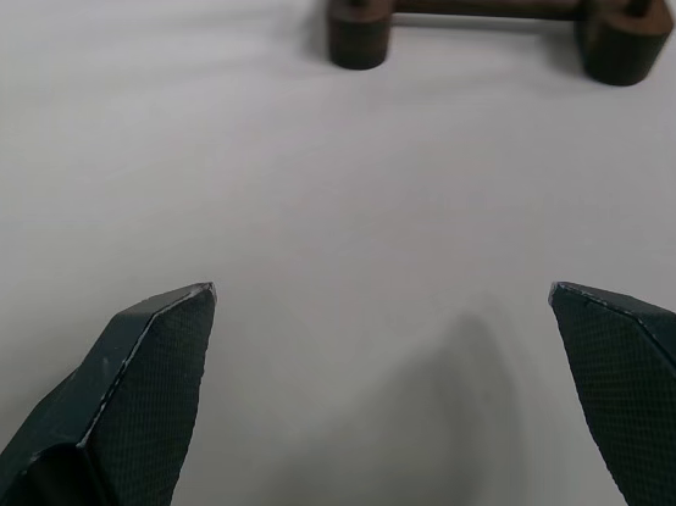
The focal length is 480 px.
**Question:** What's the depth to the rack at (364, 37)?
A) 171 millimetres
B) 369 millimetres
**Answer:** A

**Question:** Which object lies further away from the lens, the spot at (592, 410) or the spot at (356, 317)?
A) the spot at (592, 410)
B) the spot at (356, 317)
**Answer:** B

**Question:** what depth is the spot at (658, 444) at
A) 67 millimetres
B) 247 millimetres
C) 35 millimetres
D) 129 millimetres
**Answer:** A

**Question:** At what distance from the camera does the spot at (345, 434) appear?
A) 106 millimetres
B) 223 millimetres
C) 50 millimetres
**Answer:** A

**Question:** The spot at (630, 344) — depth?
A) 34 millimetres
B) 75 millimetres
**Answer:** B

